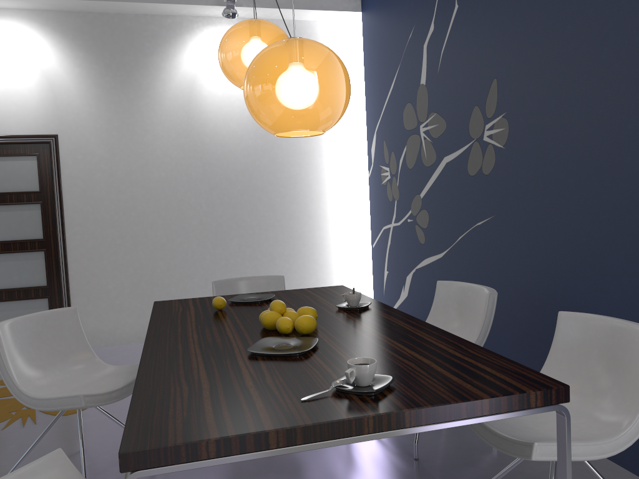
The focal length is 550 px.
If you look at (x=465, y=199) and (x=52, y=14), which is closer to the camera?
(x=465, y=199)

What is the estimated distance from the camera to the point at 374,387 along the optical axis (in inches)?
57.7

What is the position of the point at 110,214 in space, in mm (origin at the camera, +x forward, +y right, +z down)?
(5354, -2019, -244)

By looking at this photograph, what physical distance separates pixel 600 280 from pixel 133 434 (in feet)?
7.37

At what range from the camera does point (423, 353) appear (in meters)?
1.83

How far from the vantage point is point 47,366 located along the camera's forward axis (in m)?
2.77

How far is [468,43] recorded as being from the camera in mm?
3644

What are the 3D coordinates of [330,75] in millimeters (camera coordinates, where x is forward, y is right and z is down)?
(1707, 34, -507)

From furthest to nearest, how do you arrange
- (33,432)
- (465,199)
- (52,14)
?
(52,14) → (465,199) → (33,432)

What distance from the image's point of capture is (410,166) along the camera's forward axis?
466 centimetres

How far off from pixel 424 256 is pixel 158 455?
353 centimetres

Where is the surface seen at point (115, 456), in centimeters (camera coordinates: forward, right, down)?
(295, -109, 116)

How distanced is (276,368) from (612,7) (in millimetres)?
2162

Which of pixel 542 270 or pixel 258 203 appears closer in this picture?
pixel 542 270

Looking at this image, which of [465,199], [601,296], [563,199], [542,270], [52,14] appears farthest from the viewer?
[52,14]

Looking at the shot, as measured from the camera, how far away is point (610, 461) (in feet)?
8.66

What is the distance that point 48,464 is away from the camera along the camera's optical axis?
177cm

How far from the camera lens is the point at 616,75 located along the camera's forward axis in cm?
247

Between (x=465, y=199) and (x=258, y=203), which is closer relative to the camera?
(x=465, y=199)

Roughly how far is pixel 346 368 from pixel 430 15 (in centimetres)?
328

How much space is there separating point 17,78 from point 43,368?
11.4 ft

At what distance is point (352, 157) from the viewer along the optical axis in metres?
5.94

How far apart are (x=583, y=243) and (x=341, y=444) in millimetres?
1957
